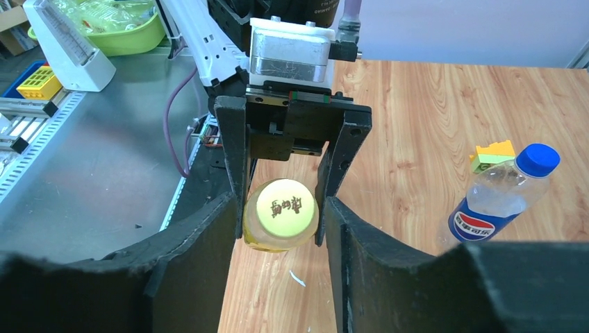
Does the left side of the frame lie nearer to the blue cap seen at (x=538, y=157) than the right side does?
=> No
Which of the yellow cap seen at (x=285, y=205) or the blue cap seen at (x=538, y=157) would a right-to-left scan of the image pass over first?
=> The blue cap
